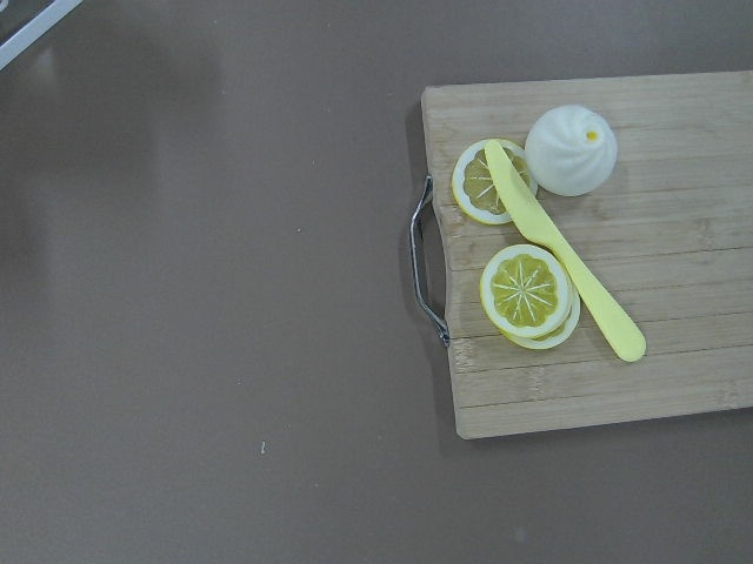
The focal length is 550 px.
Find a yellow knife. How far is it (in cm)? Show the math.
Position in the image: (530, 216)
Edge pixels: (486, 155), (638, 358)
Size in pixels = √((638 − 486)² + (358 − 155)²) = 254 px
True size ≈ 16.8 cm
Depth = focal length × true size ÷ size in pixels = 550 × 16.8 ÷ 254 = 36.4 cm
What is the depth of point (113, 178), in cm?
36.5
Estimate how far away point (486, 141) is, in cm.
37.0
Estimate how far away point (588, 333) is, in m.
0.366
